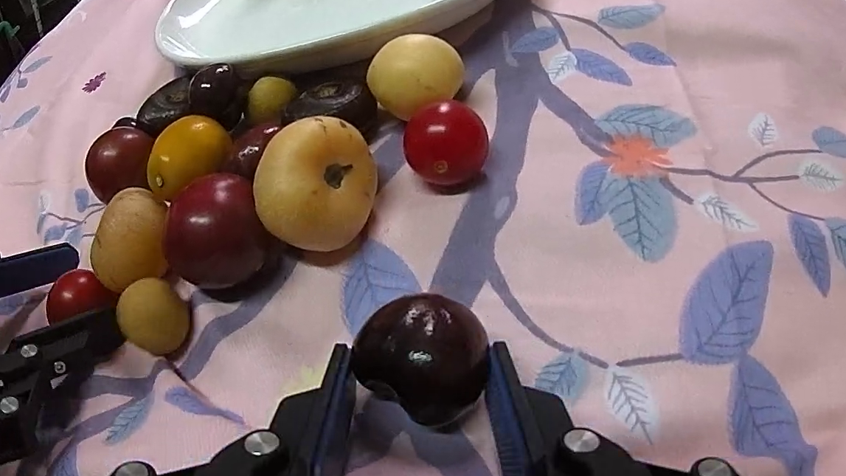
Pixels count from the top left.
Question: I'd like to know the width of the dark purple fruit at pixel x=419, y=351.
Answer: 3.3cm

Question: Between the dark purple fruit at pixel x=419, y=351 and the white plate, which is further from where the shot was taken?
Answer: The white plate

